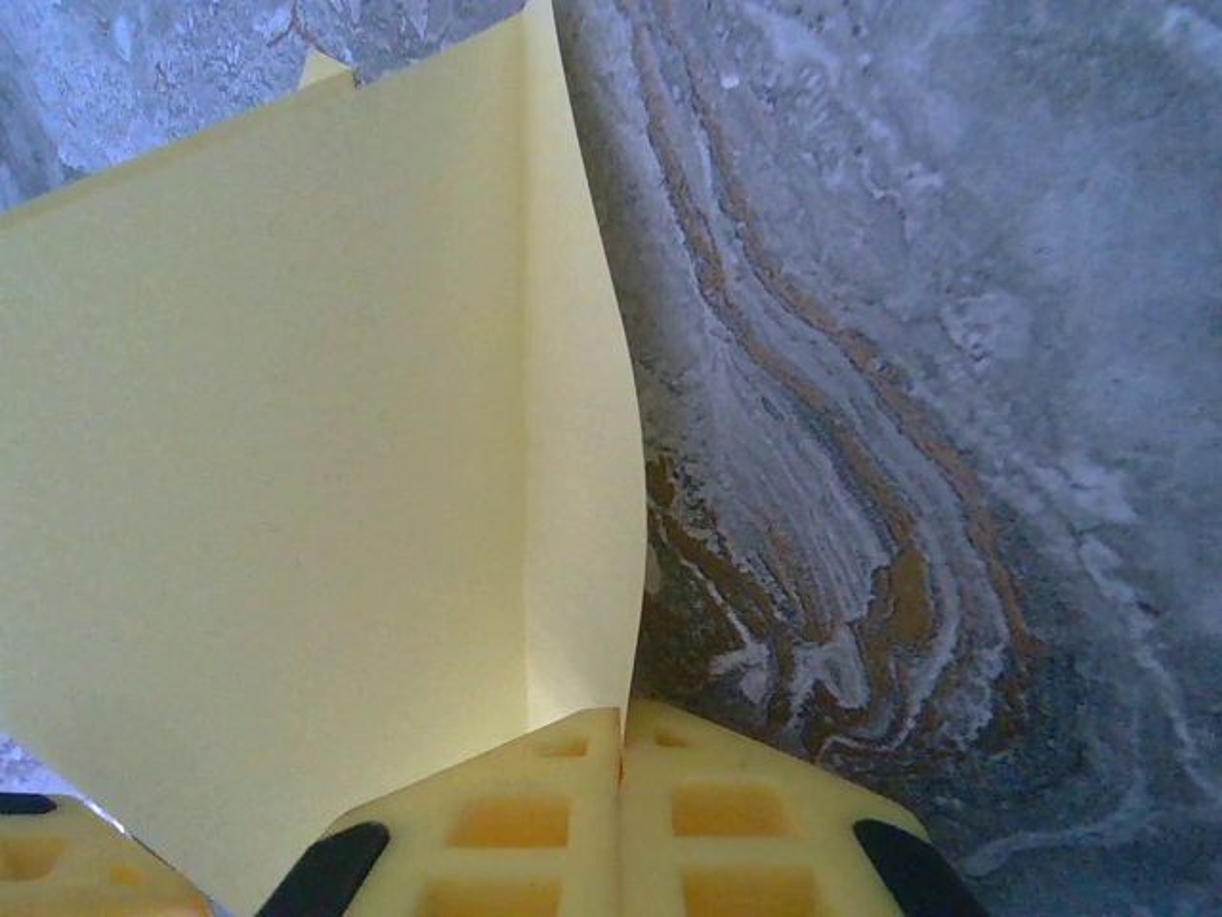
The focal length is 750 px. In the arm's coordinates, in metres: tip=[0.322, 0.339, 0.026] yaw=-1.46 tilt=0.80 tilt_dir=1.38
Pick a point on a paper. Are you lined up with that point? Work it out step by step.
Paper: at (287, 478)
Spot straight below the gripper: (664, 715)
Error right in the image ~ -0.043 m
Error up in the image ~ 0.031 m
Image right, in the arm's axes = (cos(yaw), sin(yaw)) = (cos(-1.46), sin(-1.46)) = (0.111, -0.994)
Image up, in the arm's axes = (-sin(yaw), cos(yaw)) = (0.994, 0.111)
Move = error right * image right + error up * image up = -0.043 * (0.111, -0.994) + 0.031 * (0.994, 0.111) = (0.026, 0.046) m
Target = tip + move = (0.322, 0.339) + (0.026, 0.046) = (0.348, 0.385) m
Distance to move = sqrt(0.026**2 + 0.046**2) = 0.053 m
Lined up (within 0.02 m)? 0.053 >= 0.02, so no
